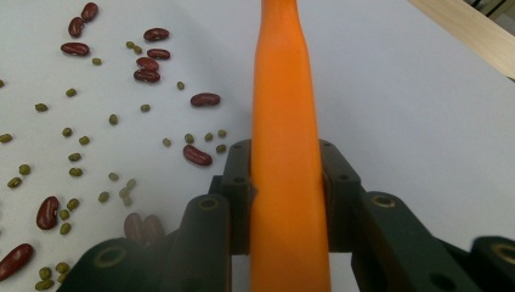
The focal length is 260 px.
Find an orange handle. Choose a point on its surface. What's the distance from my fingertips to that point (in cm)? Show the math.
Where the fingertips would meet: at (277, 165), depth: about 11.2 cm
Orange handle: at (288, 229), depth: about 7.5 cm
Ahead = object depth - fingertip depth = 7.5 - 11.2 = -3.7 cm
Right of the fingertips: about 0.0 cm
Down from the fingertips: about 1.5 cm
Total distance = sqrt(ahead^2 + right^2 + down^2) = sqrt((-3.7)^2 + 0.0^2 + 1.5^2) = 4.0 cm
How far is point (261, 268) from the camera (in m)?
0.07
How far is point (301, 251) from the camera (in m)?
0.07
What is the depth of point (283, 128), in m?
0.09
